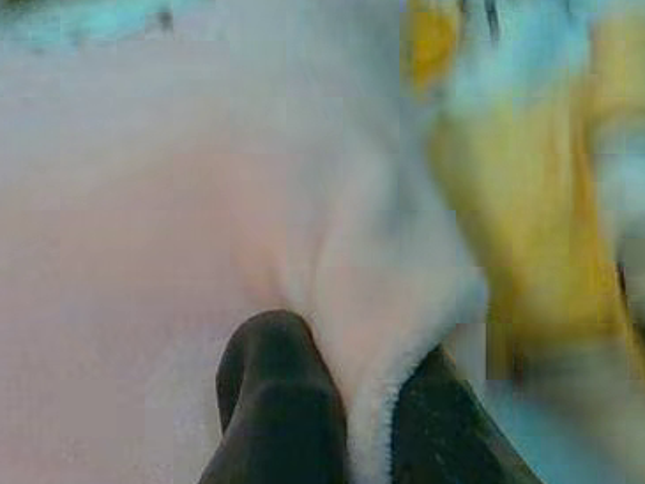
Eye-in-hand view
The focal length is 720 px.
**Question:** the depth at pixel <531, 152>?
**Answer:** 26.3 centimetres

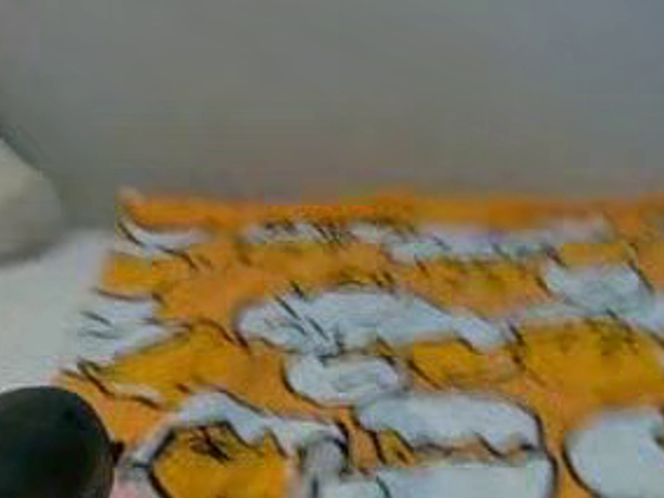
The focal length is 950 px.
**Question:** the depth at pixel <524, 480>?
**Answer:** 56.8 centimetres

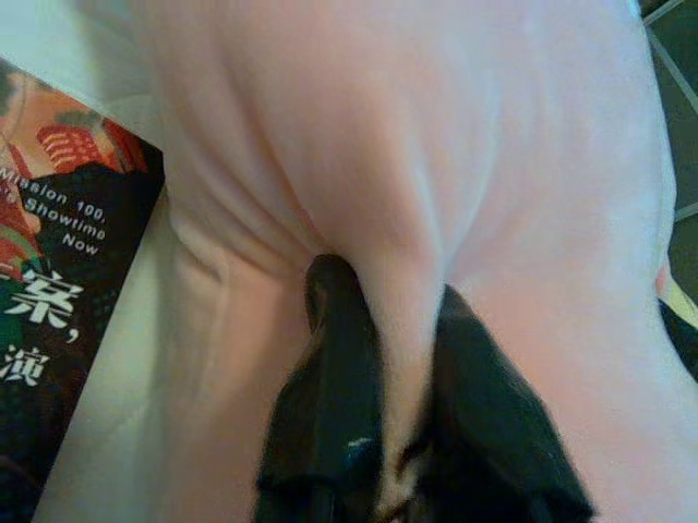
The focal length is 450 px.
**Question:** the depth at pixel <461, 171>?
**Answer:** 8.4 centimetres

